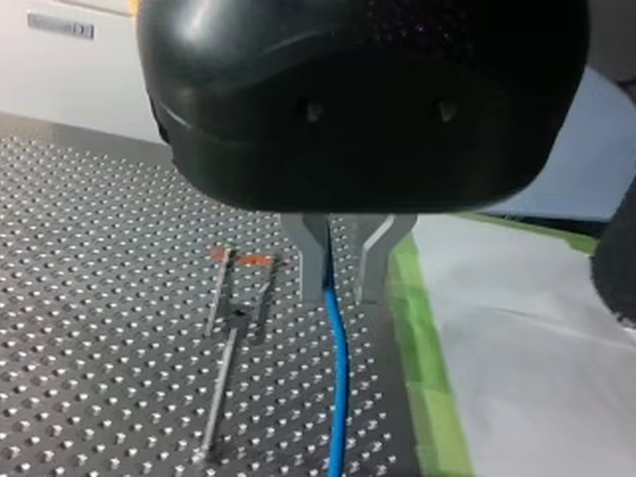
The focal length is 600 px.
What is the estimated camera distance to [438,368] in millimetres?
532

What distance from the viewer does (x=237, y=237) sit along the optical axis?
630 mm

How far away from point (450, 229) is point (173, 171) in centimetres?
35.4

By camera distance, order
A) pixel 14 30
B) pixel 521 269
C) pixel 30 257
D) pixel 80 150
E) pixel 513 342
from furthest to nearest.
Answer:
pixel 14 30, pixel 521 269, pixel 80 150, pixel 513 342, pixel 30 257

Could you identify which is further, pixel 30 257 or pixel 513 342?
pixel 513 342

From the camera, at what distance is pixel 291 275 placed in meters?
0.597

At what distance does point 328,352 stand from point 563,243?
1.557ft

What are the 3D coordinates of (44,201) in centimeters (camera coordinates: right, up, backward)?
(-27.2, 3.7, -59.5)

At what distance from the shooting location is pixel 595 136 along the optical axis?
1.028m

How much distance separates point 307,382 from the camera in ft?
1.558

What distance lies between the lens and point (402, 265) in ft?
2.187

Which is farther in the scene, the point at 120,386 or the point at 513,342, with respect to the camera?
the point at 513,342

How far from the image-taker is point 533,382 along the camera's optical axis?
56.5 centimetres

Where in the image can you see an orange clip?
[257,261]

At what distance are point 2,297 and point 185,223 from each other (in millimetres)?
203

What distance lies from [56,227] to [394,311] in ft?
1.089

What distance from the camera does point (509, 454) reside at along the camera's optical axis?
1.547 ft

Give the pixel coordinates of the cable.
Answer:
(340, 380)

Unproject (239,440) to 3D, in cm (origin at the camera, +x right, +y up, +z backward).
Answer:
(-5.4, -13.9, -41.2)
